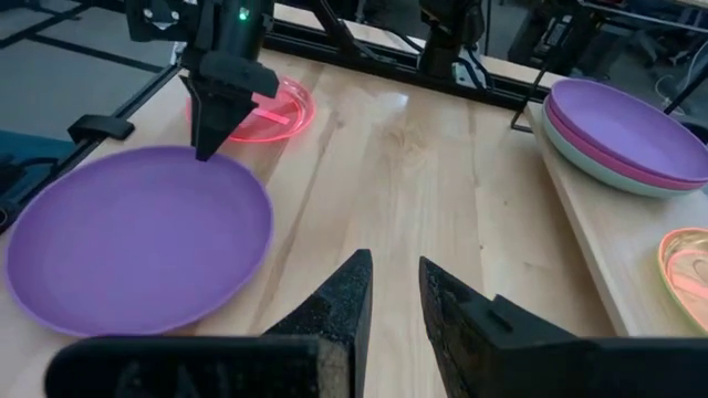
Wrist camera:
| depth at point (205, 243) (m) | 0.312 |
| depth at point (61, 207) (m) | 0.301 |
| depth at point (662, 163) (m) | 0.407 |
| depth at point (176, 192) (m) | 0.341 |
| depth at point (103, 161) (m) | 0.332 |
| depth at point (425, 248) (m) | 0.357 |
